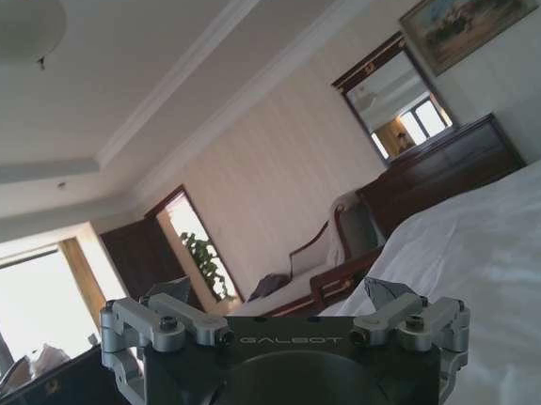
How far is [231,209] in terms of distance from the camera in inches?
175.48

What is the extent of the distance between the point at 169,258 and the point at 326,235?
2407 mm

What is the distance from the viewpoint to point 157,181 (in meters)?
4.928

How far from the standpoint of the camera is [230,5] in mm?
2824

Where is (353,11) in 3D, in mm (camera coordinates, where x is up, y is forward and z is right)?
(1761, 3389, 762)

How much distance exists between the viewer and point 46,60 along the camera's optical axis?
2316mm

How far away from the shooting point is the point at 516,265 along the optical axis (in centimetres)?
57.2

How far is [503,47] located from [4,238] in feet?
16.027

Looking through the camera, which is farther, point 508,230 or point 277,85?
point 277,85

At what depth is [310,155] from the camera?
12.647 feet

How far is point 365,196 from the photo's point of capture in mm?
3177

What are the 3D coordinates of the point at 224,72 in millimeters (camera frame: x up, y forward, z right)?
(1240, 3498, -440)

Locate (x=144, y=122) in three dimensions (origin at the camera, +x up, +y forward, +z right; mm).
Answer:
(775, 3533, -1222)

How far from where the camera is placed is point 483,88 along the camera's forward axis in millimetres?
3012

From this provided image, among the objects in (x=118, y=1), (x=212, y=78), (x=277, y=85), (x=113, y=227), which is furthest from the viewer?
(x=113, y=227)

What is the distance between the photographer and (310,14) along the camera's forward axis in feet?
10.995

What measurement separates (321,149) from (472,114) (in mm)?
1368

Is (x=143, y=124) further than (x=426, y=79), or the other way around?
(x=143, y=124)

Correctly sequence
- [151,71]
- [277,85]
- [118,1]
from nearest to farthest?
[118,1], [151,71], [277,85]

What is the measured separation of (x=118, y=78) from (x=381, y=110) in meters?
2.289

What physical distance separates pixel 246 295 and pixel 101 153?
92.84 inches

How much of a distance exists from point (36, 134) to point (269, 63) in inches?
89.12

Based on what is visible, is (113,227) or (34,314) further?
(113,227)
